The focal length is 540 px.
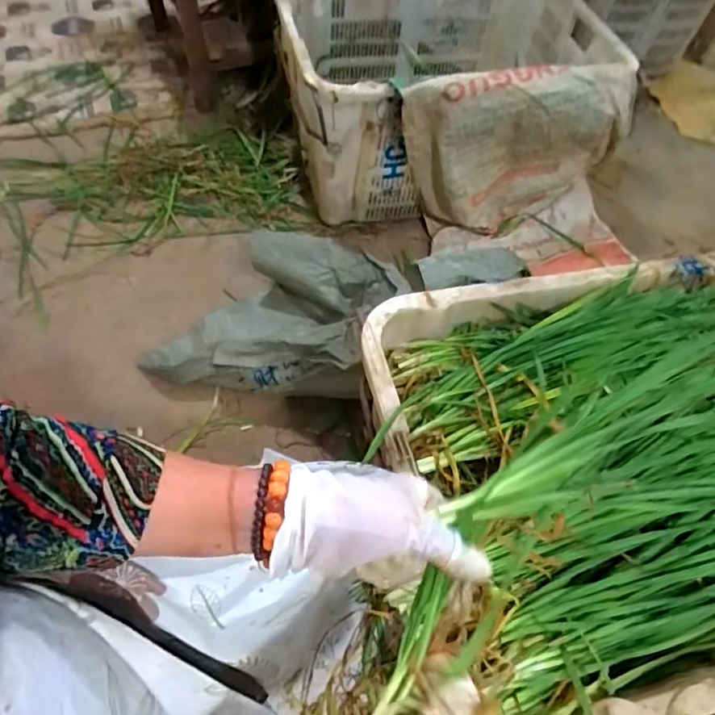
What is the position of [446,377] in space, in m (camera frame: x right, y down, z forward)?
(0.109, 0.024, 0.664)

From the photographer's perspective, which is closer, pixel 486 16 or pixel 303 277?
pixel 303 277

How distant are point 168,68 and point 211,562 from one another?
169.0cm

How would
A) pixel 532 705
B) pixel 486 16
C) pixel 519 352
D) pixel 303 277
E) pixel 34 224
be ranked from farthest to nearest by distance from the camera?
pixel 486 16 > pixel 34 224 > pixel 303 277 > pixel 519 352 > pixel 532 705

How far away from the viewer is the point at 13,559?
0.938 feet

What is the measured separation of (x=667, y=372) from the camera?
2.156ft

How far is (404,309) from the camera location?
678mm

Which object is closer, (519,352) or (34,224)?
(519,352)

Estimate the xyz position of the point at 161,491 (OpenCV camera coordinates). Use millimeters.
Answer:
(-106, 73, 295)

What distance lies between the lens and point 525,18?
143.4cm

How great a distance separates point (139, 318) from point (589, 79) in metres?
1.021

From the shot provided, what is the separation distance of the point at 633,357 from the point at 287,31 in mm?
988

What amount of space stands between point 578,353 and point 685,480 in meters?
0.178

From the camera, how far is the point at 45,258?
3.924ft

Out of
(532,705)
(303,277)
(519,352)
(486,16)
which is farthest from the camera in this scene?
(486,16)

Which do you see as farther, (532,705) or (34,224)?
(34,224)

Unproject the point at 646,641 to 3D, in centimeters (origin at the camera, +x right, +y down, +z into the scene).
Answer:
(25.7, 25.2, 48.4)

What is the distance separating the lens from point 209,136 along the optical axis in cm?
154.0

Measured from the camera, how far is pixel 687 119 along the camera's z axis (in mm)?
1734

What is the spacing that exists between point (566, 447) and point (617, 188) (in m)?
1.417

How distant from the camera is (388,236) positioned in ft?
4.350

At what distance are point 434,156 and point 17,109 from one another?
3.830ft

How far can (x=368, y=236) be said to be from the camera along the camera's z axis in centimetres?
131.7
